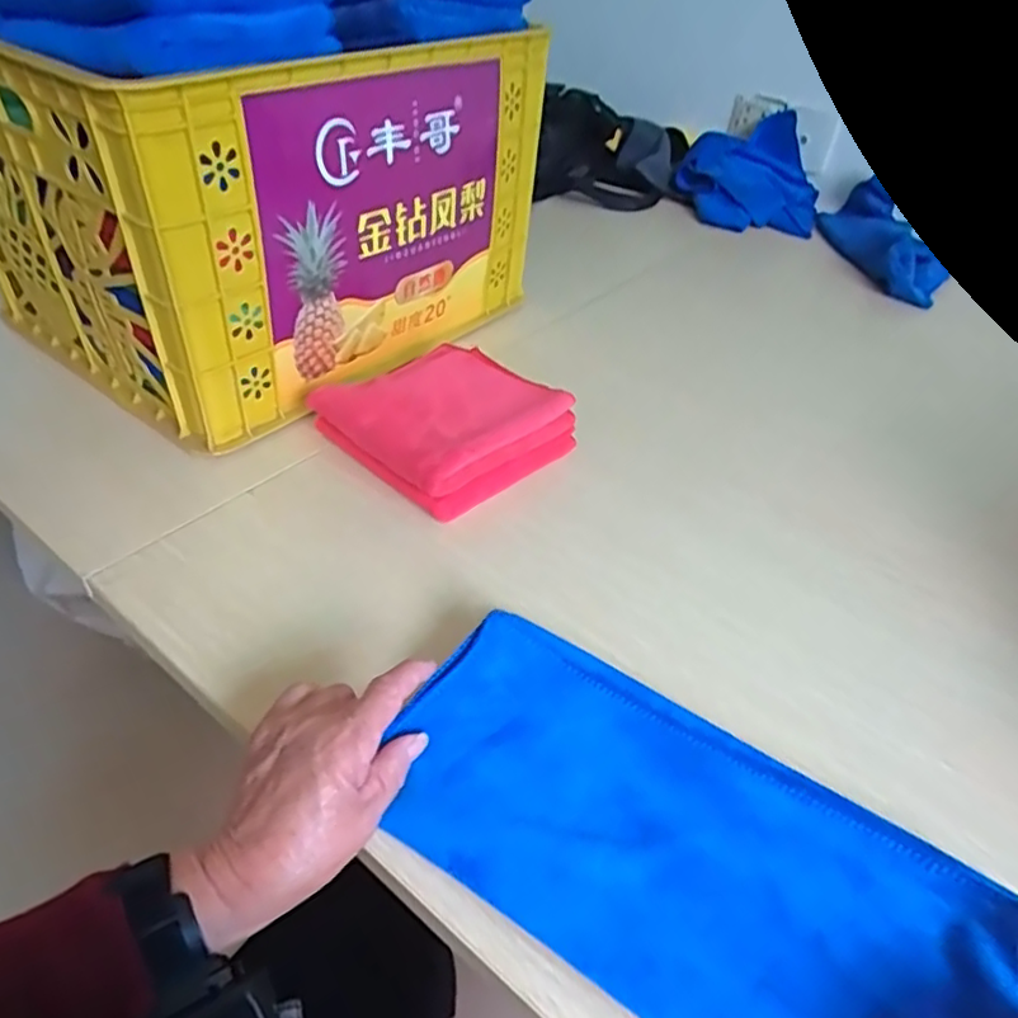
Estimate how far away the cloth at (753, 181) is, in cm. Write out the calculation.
Opposite edges: (674, 189), (815, 190)
True span ≈ 24.2 cm
Apparent span = √((815 - 674)² + (190 - 189)²) = 141 px
Focal length ≈ 720 px
Distance = focal length · true span / apparent span = 720 · 24.2 / 141 = 123.6 cm
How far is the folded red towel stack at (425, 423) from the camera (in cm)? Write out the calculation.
Opposite edges: (360, 463), (565, 391)
True span ≈ 19.4 cm
Apparent span = √((565 - 360)² + (463 - 391)²) = 217 px
Distance = focal length · true span / apparent span = 720 · 19.4 / 217 = 64.4 cm
